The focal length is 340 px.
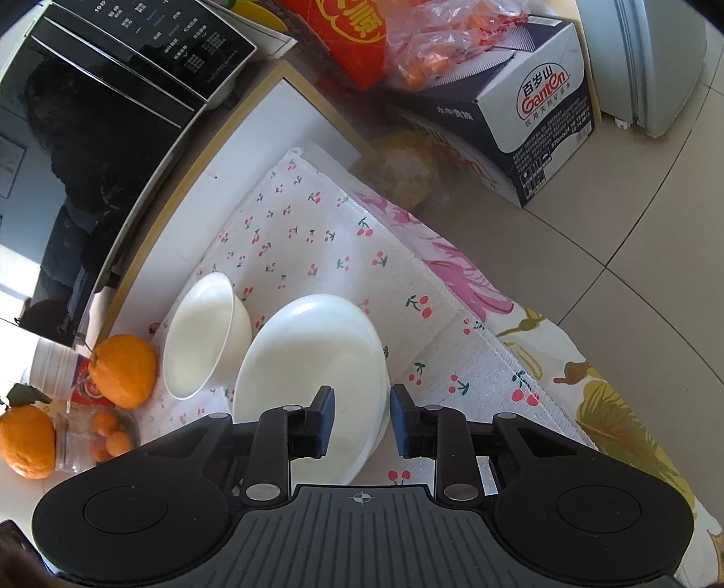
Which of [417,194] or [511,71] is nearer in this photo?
[511,71]

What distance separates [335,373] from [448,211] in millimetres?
508

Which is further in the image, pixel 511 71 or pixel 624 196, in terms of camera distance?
pixel 624 196

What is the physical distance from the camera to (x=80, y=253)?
0.292 m

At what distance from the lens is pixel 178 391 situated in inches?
10.18

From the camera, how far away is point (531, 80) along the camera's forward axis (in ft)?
1.095

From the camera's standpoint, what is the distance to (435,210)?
61.5 centimetres

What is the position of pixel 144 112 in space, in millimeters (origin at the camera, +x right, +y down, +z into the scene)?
(-224, -204, 246)

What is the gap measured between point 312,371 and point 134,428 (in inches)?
14.69

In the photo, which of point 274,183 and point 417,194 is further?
point 417,194

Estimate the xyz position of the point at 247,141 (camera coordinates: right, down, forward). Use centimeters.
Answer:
(-14.2, -20.9, 35.9)

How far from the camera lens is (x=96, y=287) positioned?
0.327 meters

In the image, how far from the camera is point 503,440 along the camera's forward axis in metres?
0.076

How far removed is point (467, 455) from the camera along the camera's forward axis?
0.070 meters

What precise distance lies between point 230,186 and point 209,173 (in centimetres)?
3.3

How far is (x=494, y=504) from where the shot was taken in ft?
0.172

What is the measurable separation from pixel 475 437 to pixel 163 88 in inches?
14.70

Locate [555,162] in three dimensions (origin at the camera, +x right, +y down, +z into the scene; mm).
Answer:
(327, -255, 467)

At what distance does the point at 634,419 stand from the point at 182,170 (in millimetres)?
493

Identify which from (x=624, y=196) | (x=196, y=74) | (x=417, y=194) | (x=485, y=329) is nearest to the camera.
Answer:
(x=485, y=329)

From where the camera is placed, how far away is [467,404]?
16.2 cm

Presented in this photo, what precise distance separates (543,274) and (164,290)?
22.16 inches

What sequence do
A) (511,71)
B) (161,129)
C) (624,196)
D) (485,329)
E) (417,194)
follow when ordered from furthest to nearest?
(417,194) > (624,196) > (511,71) > (161,129) > (485,329)
